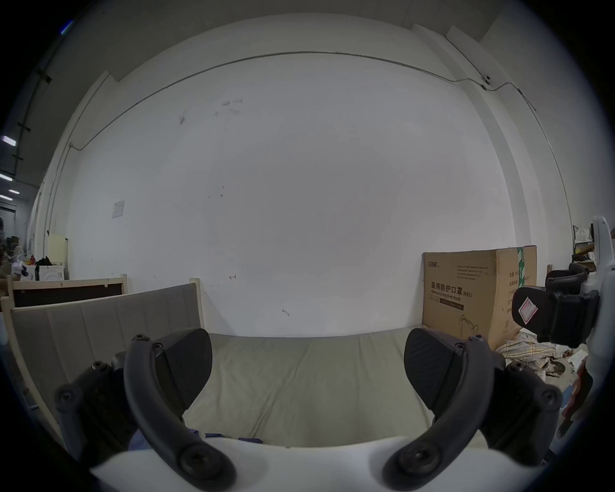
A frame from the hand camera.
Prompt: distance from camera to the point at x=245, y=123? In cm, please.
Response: It's roughly 114.7 cm from the lens.

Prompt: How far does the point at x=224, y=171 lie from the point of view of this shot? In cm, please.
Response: It's roughly 112.3 cm from the lens.

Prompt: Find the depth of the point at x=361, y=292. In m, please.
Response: Maybe 1.073 m.

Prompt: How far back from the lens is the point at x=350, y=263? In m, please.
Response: Roughly 1.085 m.

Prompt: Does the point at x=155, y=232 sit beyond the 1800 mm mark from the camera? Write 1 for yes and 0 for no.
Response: 0

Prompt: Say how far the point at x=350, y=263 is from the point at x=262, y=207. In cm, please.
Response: I get 64.7 cm.

